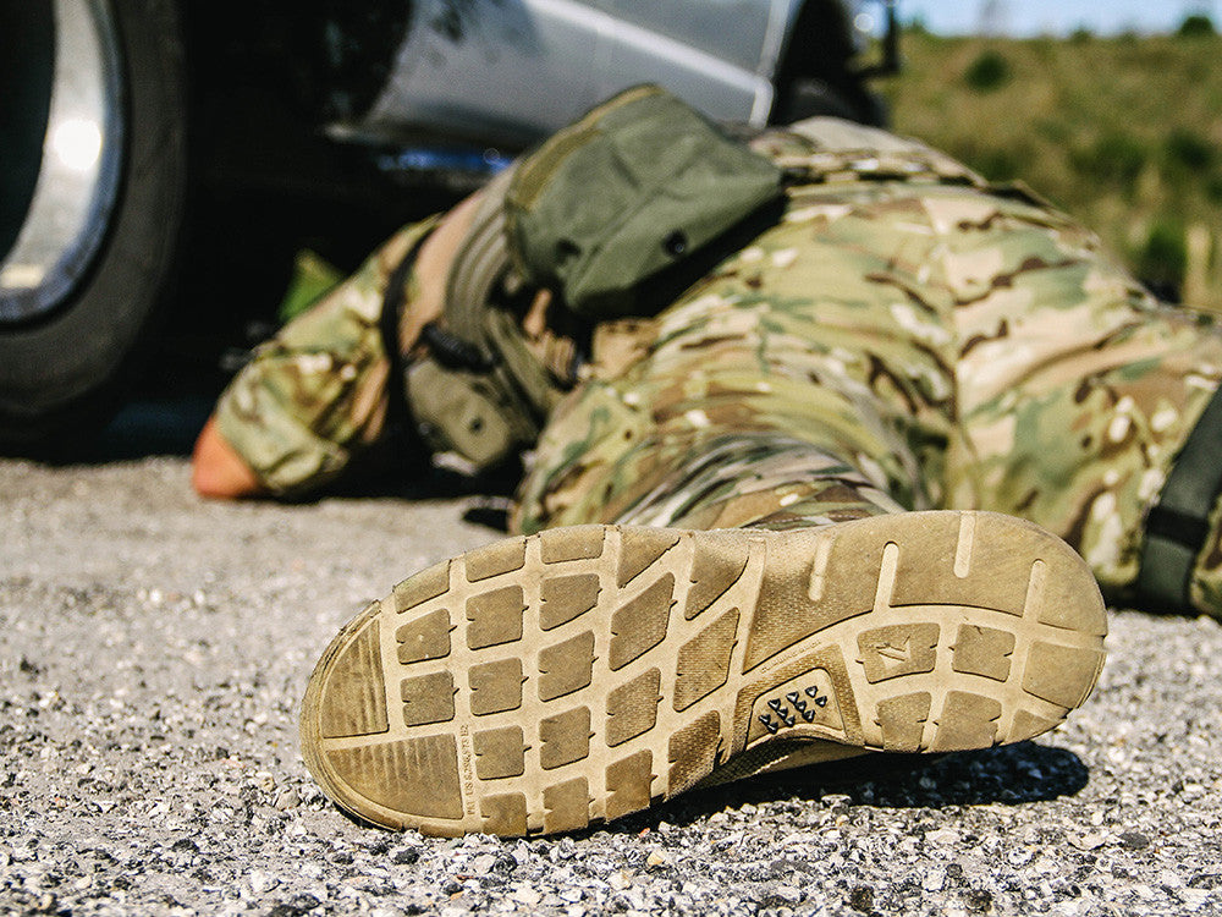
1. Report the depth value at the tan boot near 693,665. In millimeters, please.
696 mm.
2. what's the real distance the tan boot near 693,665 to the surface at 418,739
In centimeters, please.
10.5 cm.
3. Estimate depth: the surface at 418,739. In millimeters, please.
692 mm.
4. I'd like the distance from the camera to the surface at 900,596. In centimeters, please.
69.5 cm.
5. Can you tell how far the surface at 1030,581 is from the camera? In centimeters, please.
69.3 cm.
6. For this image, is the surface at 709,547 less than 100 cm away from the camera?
Yes.
